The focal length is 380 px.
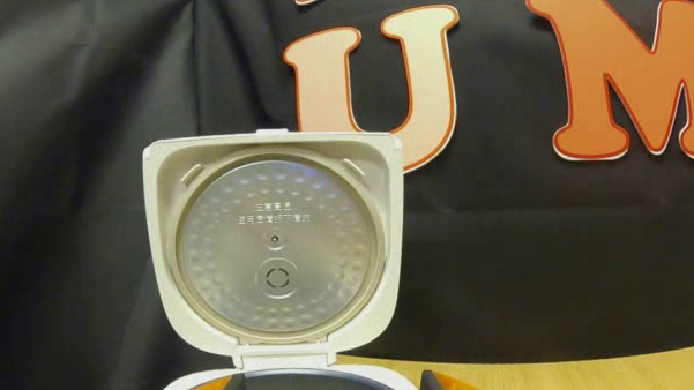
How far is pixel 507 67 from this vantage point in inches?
19.02

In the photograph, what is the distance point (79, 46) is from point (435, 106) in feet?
2.416

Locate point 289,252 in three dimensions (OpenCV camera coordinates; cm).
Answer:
(-5.5, 6.2, 34.4)

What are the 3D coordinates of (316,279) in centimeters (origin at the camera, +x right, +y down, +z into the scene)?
(-2.9, 9.4, 35.0)

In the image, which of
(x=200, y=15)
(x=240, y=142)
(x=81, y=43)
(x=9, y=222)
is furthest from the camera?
(x=200, y=15)

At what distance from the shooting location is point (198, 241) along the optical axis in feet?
1.091

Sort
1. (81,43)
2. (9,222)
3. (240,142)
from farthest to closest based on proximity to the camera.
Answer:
(81,43)
(9,222)
(240,142)

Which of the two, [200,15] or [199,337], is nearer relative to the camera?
[199,337]

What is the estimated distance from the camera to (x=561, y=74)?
443 mm

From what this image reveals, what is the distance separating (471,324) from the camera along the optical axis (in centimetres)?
57.1

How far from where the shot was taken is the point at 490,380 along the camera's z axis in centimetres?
52.2

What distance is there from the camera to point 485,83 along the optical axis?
501 mm

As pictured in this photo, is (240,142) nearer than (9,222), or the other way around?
(240,142)

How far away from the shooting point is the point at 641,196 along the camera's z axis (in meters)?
0.432

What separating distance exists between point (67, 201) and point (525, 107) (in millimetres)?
790

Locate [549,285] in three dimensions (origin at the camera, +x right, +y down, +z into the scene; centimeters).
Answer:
(32.8, 15.9, 51.6)

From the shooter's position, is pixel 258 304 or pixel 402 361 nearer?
pixel 258 304

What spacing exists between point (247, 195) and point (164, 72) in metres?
0.677

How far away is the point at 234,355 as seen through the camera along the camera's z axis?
1.121ft

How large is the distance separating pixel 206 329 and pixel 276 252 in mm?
122

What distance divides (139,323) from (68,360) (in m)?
0.179

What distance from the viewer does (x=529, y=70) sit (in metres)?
0.468

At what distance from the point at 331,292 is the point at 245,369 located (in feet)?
0.454
